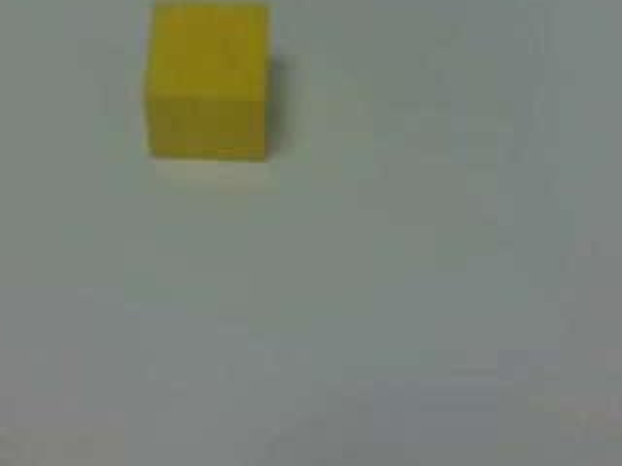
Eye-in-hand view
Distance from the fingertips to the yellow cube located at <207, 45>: 10.8 inches.
